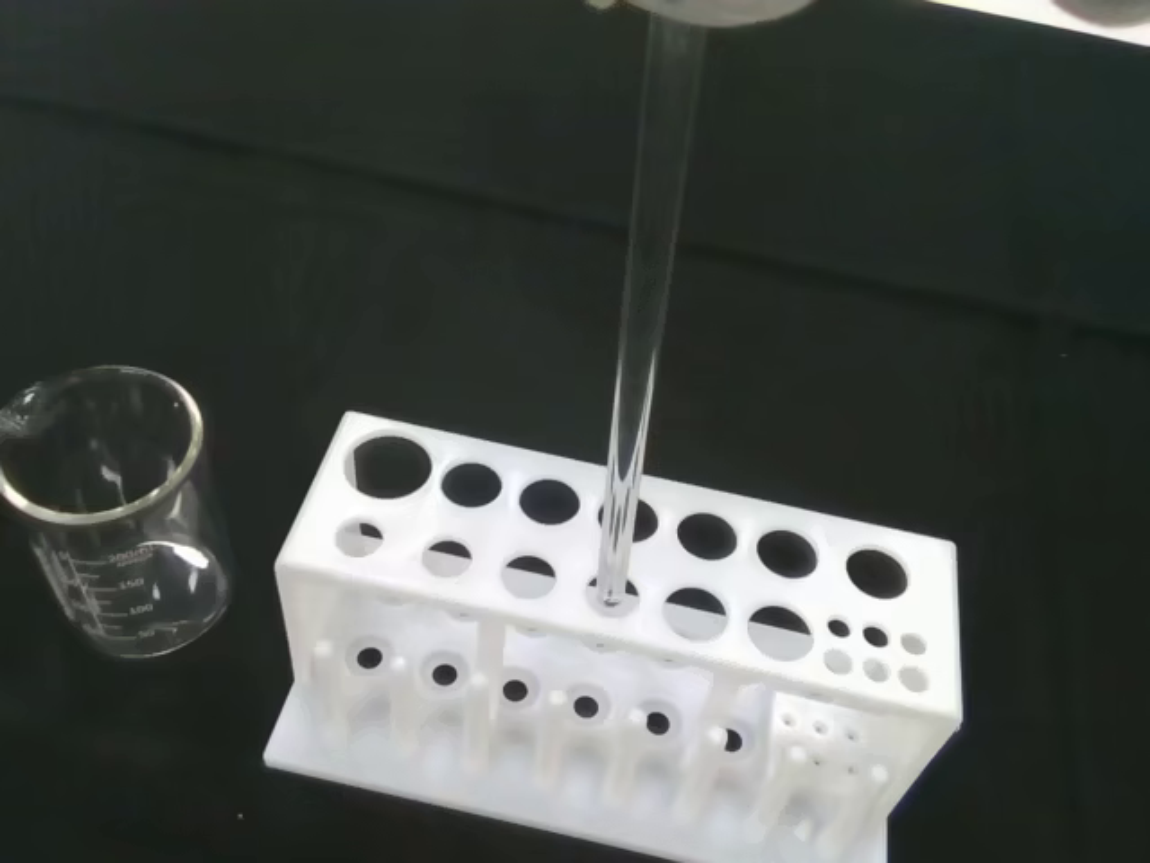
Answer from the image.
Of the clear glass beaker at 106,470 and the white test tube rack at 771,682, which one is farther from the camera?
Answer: I think the clear glass beaker.
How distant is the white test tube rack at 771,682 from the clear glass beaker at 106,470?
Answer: ~0.262 metres
